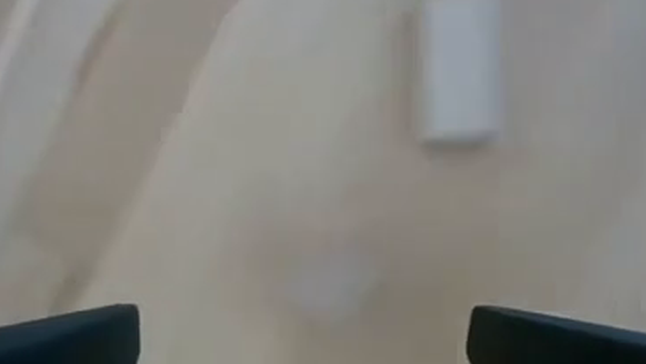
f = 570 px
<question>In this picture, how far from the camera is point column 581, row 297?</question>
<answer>25.4 cm</answer>
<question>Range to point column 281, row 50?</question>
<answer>26.1 cm</answer>
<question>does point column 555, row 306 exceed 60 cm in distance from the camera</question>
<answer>no</answer>
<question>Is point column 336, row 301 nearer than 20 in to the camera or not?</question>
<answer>yes</answer>
